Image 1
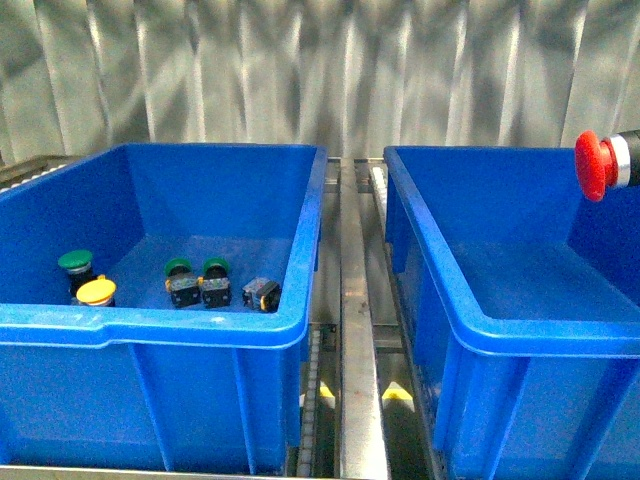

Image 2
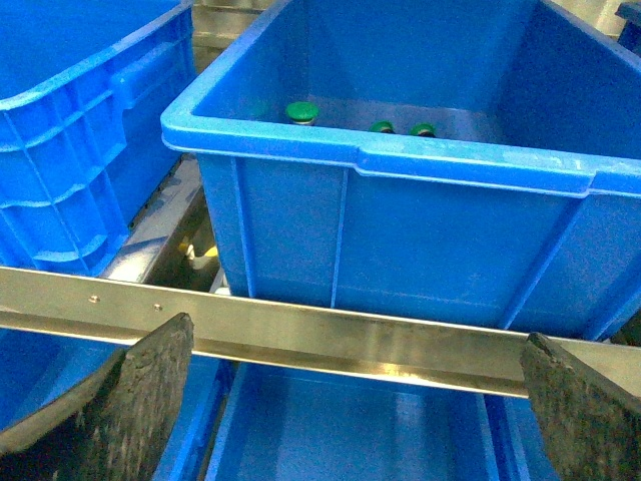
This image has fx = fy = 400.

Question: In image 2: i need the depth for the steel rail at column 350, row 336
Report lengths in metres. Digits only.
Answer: 0.299

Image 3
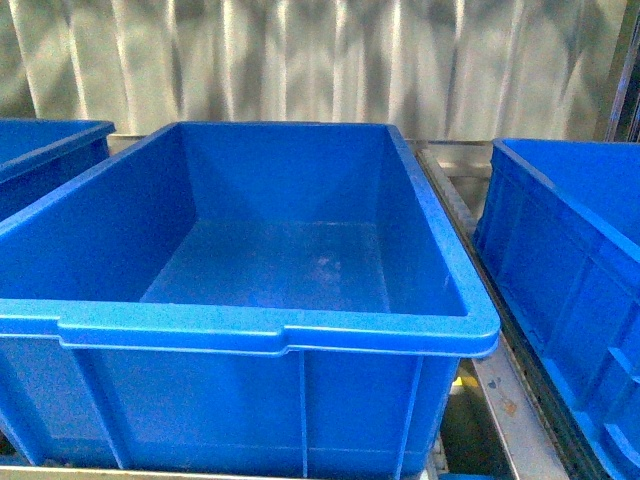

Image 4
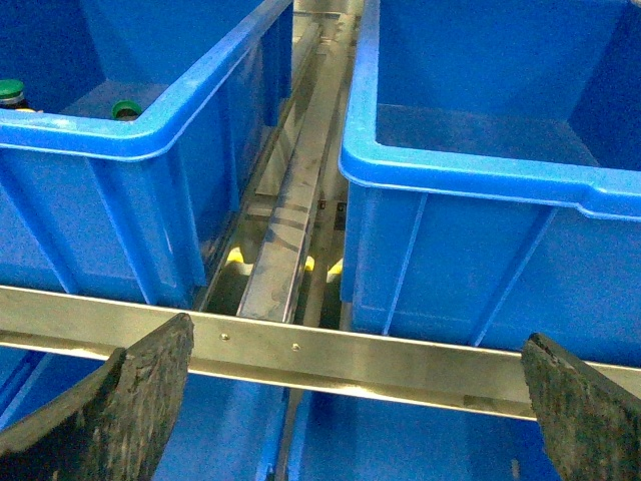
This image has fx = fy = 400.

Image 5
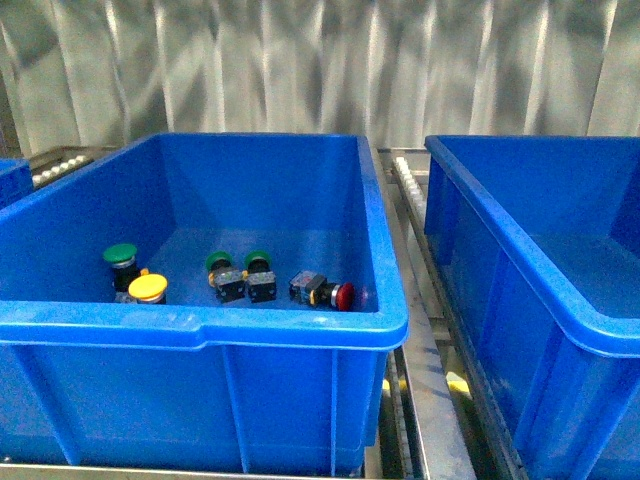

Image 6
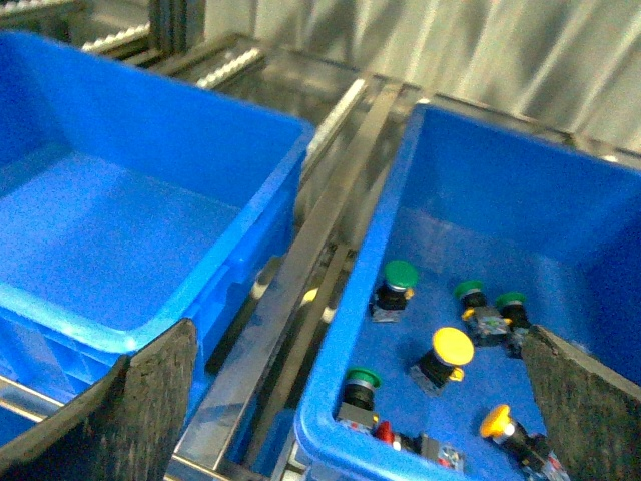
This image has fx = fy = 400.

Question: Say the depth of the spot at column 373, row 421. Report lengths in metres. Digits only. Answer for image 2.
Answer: 0.785

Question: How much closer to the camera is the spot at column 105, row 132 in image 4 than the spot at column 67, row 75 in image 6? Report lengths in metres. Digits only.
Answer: 0.330

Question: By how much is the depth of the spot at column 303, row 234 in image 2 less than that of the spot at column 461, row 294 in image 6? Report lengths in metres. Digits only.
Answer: 0.250

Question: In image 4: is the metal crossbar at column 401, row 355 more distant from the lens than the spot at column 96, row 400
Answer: Yes.

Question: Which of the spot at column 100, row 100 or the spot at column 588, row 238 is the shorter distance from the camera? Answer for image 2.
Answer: spot at column 588, row 238

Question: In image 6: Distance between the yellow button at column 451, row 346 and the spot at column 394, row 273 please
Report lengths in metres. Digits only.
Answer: 0.115

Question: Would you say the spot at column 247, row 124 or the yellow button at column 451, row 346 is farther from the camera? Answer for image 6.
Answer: spot at column 247, row 124

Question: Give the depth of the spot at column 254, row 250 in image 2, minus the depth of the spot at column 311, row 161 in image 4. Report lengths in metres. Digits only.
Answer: -0.166

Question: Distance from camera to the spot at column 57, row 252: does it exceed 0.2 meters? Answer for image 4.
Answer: Yes.

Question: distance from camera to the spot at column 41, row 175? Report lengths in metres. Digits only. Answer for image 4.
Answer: 0.230

